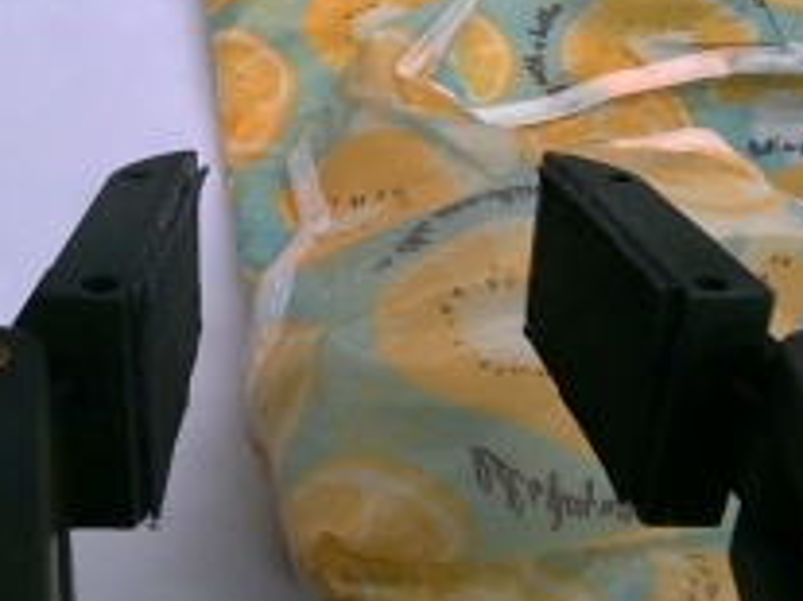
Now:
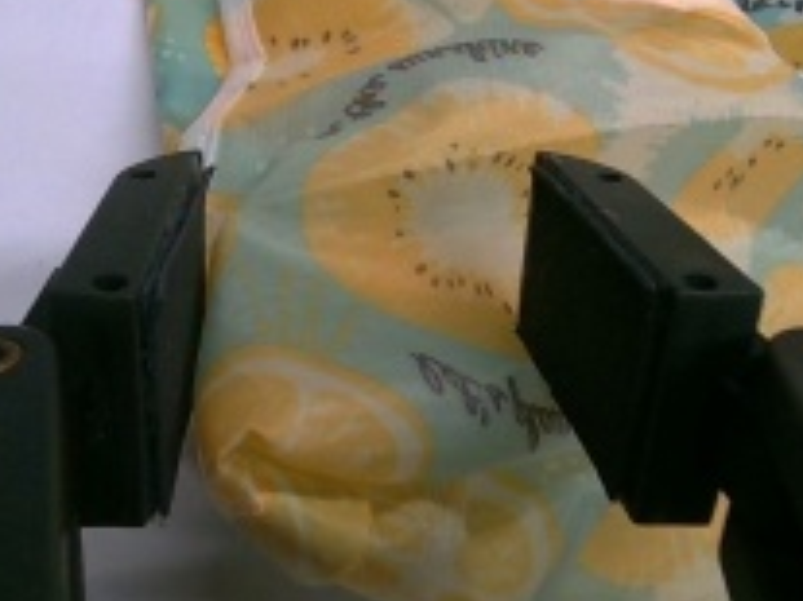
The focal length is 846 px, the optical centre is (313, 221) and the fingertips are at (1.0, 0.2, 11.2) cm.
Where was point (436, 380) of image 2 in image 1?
[487, 476]
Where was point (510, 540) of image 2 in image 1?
out of view
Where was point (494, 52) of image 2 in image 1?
[521, 196]
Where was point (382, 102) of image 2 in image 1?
[428, 241]
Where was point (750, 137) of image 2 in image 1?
[755, 255]
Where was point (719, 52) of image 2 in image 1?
[718, 184]
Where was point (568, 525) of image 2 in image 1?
out of view
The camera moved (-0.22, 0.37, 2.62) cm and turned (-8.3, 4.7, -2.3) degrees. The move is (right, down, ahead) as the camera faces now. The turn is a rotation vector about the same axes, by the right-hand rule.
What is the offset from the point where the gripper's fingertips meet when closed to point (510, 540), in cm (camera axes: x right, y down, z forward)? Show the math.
Match in image 1: out of view, so can't triangulate
Depth by eye: about 10.1 cm
Right of the camera = (x - centre x) * depth / focal length = (510 - 313) * 10.1 / 846 = 2.4 cm
Down from the camera = (y - centre y) * depth / focal length = (540 - 221) * 10.1 / 846 = 3.8 cm
From the fingertips = (right, down, depth) - fingertips = (2.4, 3.8, 10.1) - (1.0, 0.2, 11.2) = (1.4, 3.6, -1.1) cm
Would the fingertips close on that exact spot? no
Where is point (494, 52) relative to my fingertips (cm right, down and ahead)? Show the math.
Match in image 1: (521, 196)
Lens distortion: small
Corrected for the turn = (521, 196) rotated by (8.3, -4.7, 2.3) degrees = (454, 80)
Parallax in x = 454 - 494 = -40 px
Pixels from centre = 454 - 313 = 141 px
Depth = (focal length * move right - pixels from centre * move ahead) / parallax = (846 * (-0.22) - 141 * 2.62) / (-40) = (-186.12 - 369.42) / (-40) = -555.54 / (-40) = 13.9 cm
Right of the camera = (x - centre x) * depth / focal length = (494 - 313) * 13.9 / 846 = 3.0 cm
Down from the camera = (y - centre y) * depth / focal length = (52 - 221) * 13.9 / 846 = -2.8 cm
From the fingertips = (right, down, depth) - fingertips = (3.0, -2.8, 13.9) - (1.0, 0.2, 11.2) = (2.0, -3.0, 2.7) cm
Would the fingertips close on that exact spot? no
